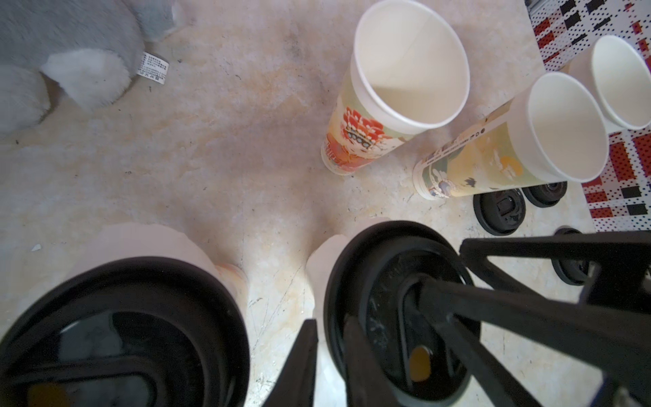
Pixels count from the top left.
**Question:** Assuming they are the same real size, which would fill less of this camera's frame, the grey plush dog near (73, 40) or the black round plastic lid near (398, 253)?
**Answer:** the grey plush dog

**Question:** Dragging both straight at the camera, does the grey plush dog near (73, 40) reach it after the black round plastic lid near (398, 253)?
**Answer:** yes

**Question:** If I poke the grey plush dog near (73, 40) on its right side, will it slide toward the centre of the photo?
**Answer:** no

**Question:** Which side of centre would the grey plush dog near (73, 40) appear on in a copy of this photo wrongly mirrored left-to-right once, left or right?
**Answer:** right

